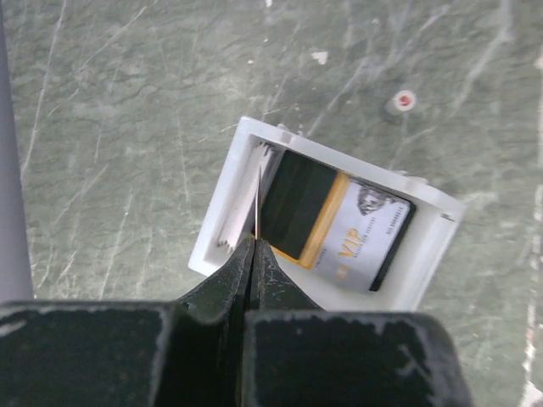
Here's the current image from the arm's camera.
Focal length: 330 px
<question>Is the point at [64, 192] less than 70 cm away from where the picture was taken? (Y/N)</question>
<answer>Y</answer>
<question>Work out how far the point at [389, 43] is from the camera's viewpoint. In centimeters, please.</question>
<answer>28.2</answer>
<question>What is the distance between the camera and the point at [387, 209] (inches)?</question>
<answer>11.0</answer>
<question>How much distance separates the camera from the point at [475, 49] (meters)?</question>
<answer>0.272</answer>
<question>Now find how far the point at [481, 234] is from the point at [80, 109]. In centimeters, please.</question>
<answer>40.2</answer>
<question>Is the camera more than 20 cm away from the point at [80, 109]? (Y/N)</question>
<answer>Y</answer>
